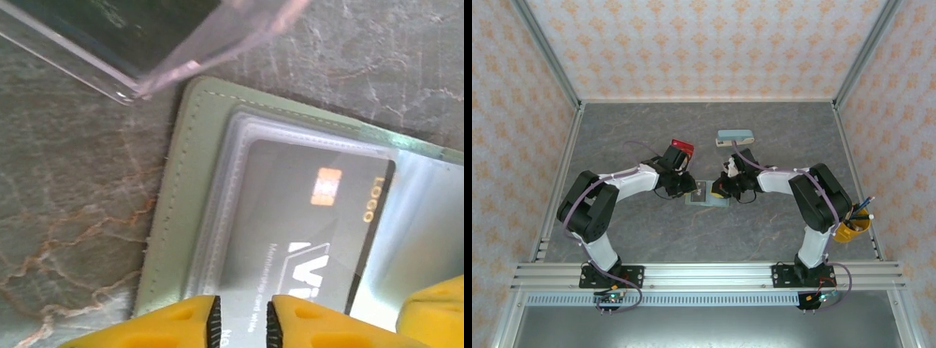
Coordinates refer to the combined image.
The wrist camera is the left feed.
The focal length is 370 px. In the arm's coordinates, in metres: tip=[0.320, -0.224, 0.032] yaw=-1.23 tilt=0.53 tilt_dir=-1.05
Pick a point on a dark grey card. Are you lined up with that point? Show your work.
Dark grey card: pixel (318, 222)
Going straight down, the gripper lands at: (223, 287)
Gap right in the image ≈ 0.032 m
Gap up in the image ≈ 0.012 m
Image right, in the arm's axes = (cos(yaw), sin(yaw)) = (cos(-1.23), sin(-1.23)) = (0.334, -0.942)
Image up, in the arm's axes = (-sin(yaw), cos(yaw)) = (0.942, 0.334)
Move = gap right × image right + gap up × image up = 0.032 × (0.334, -0.942) + 0.012 × (0.942, 0.334) = (0.022, -0.026) m
Goal = tip + move = (0.320, -0.224) + (0.022, -0.026) = (0.342, -0.250) m
Distance to move = √(0.022² + (-0.026)²) = 0.034 m
Lined up (within 0.02 m)? 0.034 ≥ 0.02, so no
